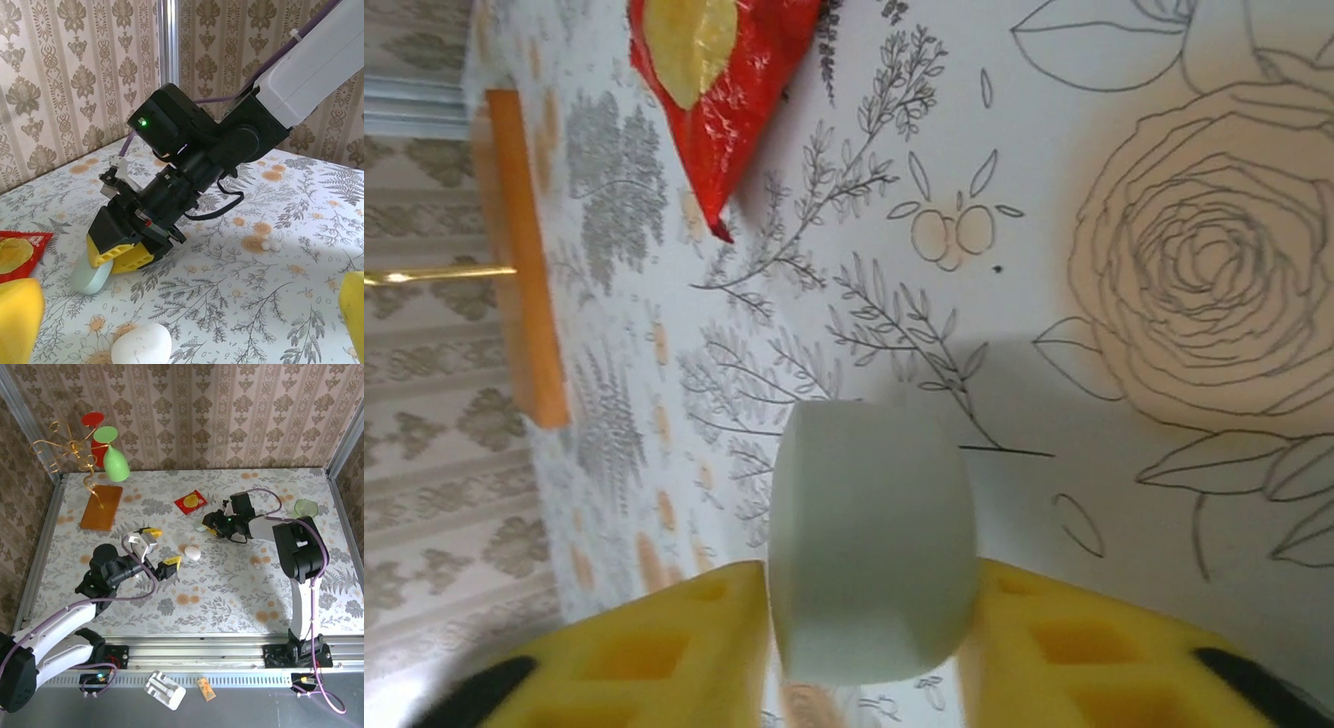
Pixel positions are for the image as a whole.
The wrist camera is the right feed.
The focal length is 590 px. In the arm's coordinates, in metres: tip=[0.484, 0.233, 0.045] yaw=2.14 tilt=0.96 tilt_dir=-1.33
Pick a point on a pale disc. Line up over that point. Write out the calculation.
Pale disc: pixel (872, 554)
Where the gripper would land: (979, 538)
Error right in the picture ≈ 0.014 m (measured in the arm's xy plane; from this camera angle, the point appears left of the landing spot)
Error up in the picture ≈ 0.014 m (measured in the arm's xy plane; from this camera angle, the point appears below the landing spot)
Picture right, in the arm's axes = (cos(yaw), sin(yaw)) = (cos(2.14), sin(2.14)) = (-0.539, 0.842)
Picture up, in the arm's axes = (-sin(yaw), cos(yaw)) = (-0.842, -0.539)
Move = error right * picture right + error up * picture up = 0.014 * (-0.539, 0.842) + 0.014 * (-0.842, -0.539) = (-0.019, 0.004) m
New position = tip + move = (0.484, 0.233) + (-0.019, 0.004) = (0.465, 0.237) m
Length of the move = sqrt((-0.019)^2 + 0.004^2) = 0.019 m
Lined up before moving (within 0.02 m)? 0.019 < 0.02, so yes
